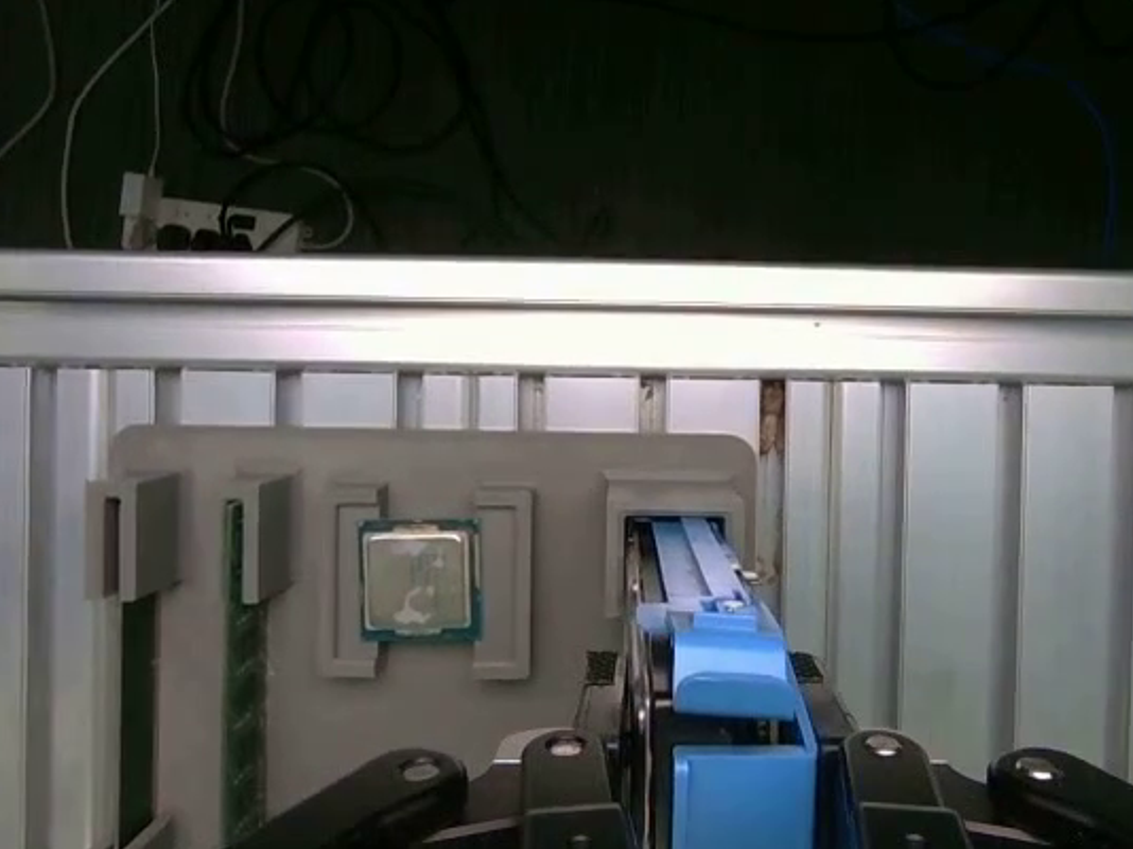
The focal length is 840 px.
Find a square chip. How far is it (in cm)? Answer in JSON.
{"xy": [421, 597], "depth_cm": 25.4}
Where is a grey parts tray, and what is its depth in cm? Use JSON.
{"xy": [548, 499], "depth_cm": 26.6}
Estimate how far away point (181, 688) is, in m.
0.264
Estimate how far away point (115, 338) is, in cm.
27.2
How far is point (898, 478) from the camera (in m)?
0.280
